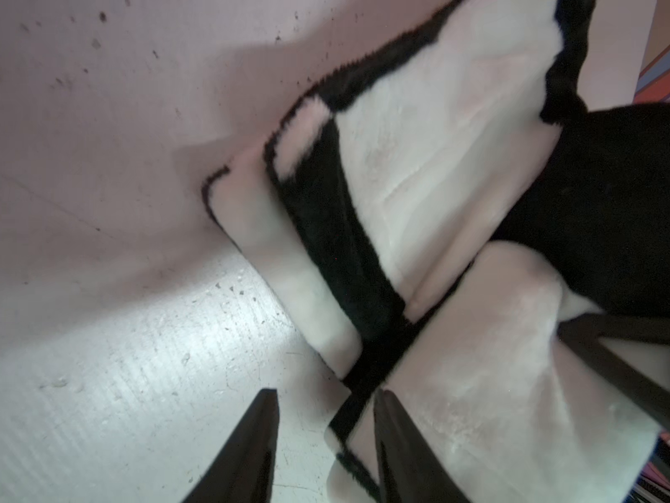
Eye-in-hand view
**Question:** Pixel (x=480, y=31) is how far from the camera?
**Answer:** It's 144 mm away.

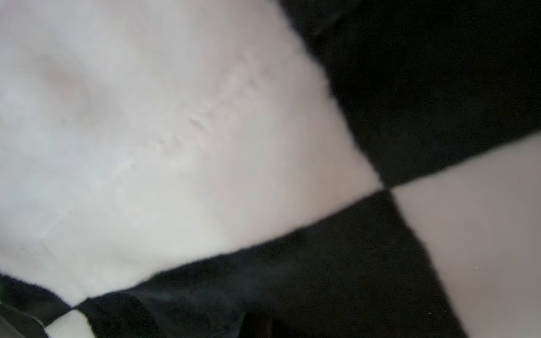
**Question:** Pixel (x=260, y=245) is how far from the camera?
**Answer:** It's 77 mm away.

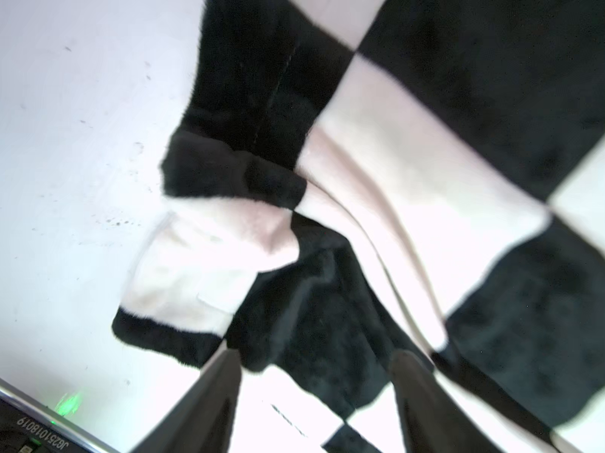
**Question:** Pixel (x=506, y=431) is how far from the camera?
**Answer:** It's 209 mm away.

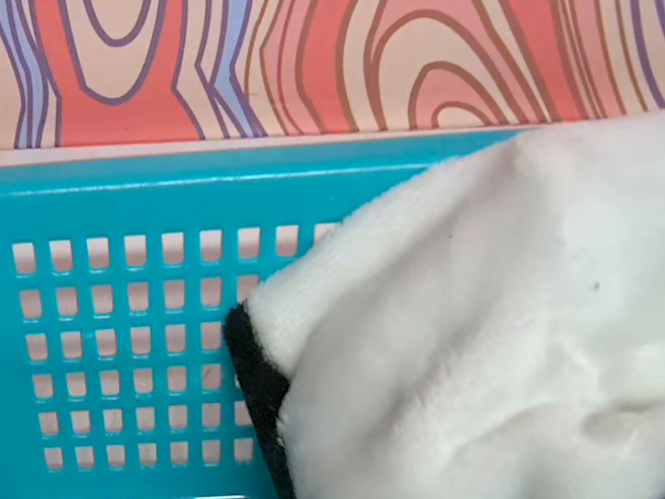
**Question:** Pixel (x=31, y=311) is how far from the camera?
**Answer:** It's 187 mm away.

